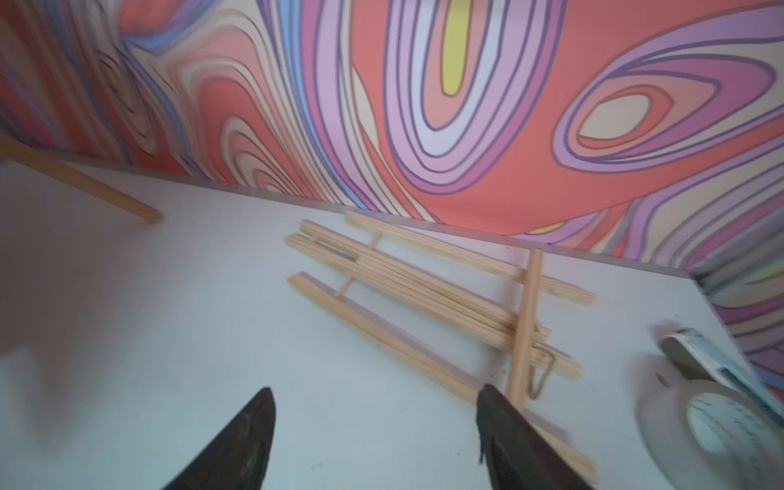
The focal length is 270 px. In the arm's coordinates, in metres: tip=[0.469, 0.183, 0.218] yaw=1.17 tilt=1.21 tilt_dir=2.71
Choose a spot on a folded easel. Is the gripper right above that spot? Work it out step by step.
Folded easel: at (424, 290)
Where the gripper would land: (360, 472)
Offset right in the image ≈ 0.073 m
Offset up in the image ≈ 0.176 m
Image right, in the arm's axes = (cos(yaw), sin(yaw)) = (cos(1.17), sin(1.17)) = (0.390, 0.921)
Image up, in the arm's axes = (-sin(yaw), cos(yaw)) = (-0.921, 0.390)
Move = offset right × image right + offset up × image up = 0.073 × (0.390, 0.921) + 0.176 × (-0.921, 0.390) = (-0.134, 0.136) m
Target = tip + move = (0.469, 0.183) + (-0.134, 0.136) = (0.335, 0.319) m
Length of the move = √((-0.134)² + 0.136²) = 0.191 m
Lined up (within 0.02 m)? 0.191 ≥ 0.02, so no
